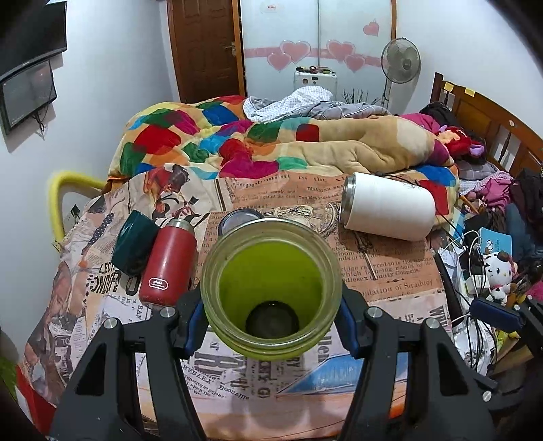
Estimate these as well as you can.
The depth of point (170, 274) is 21.7 centimetres.
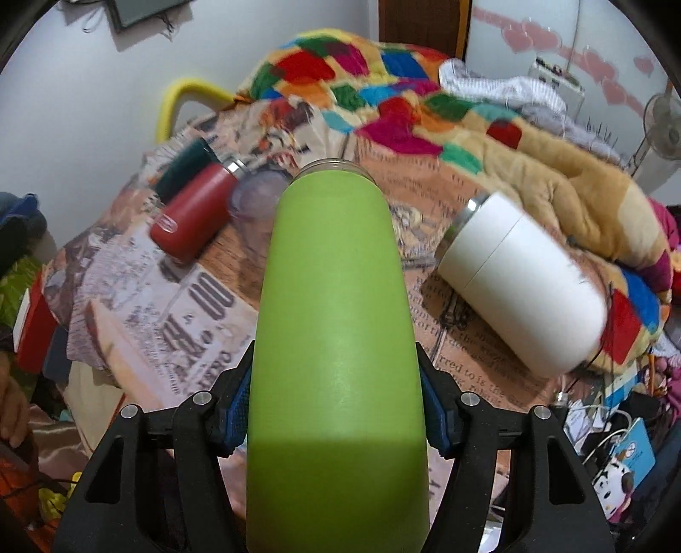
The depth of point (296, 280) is 9.2 centimetres.
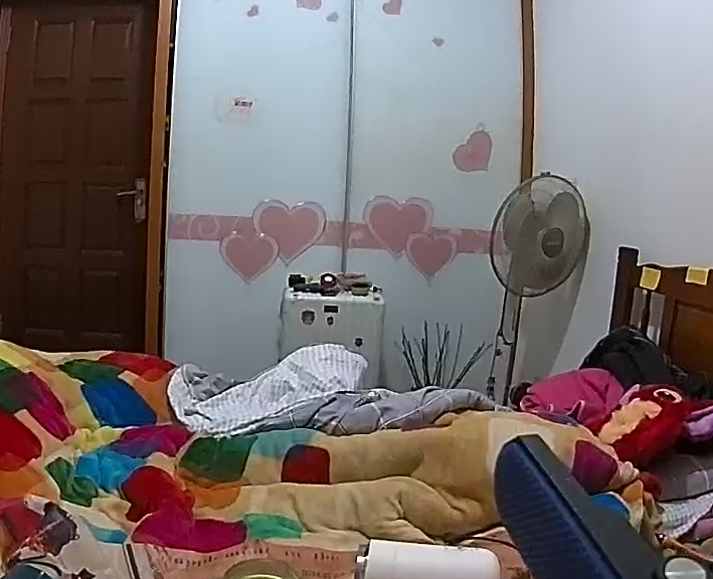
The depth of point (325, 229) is 241.7 centimetres.
